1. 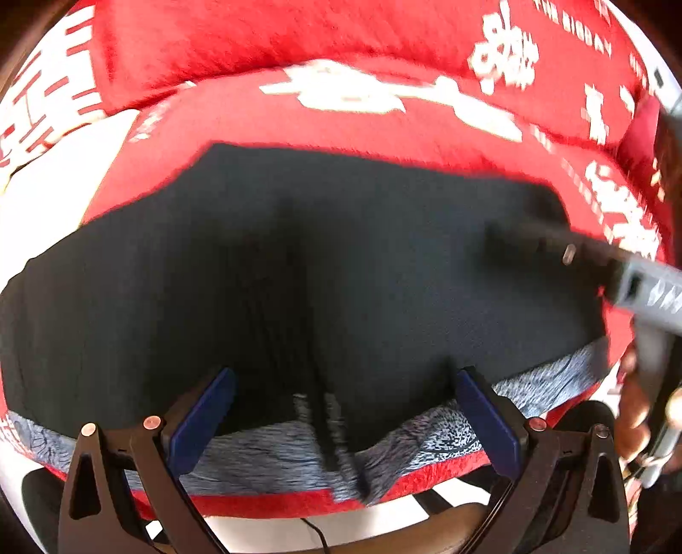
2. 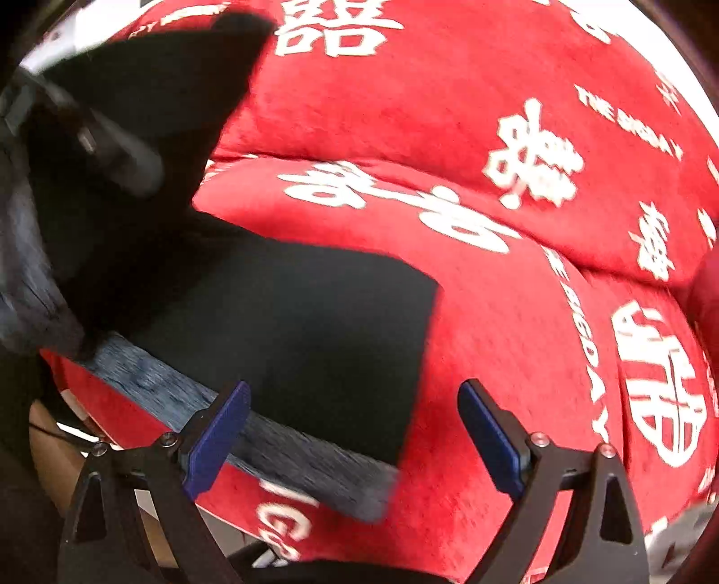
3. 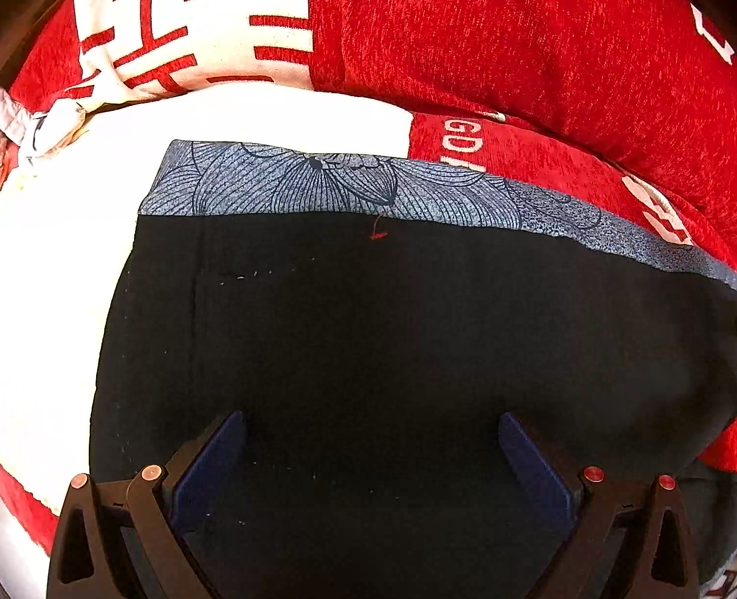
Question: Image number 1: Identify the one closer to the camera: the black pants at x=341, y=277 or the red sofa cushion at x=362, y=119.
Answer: The black pants

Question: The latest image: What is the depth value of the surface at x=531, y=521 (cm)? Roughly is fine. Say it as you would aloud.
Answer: Nine centimetres

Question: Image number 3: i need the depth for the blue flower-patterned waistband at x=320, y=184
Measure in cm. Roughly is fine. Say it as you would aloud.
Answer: Fifteen centimetres

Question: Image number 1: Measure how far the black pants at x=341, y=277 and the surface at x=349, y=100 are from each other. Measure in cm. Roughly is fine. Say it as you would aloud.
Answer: Twenty-three centimetres

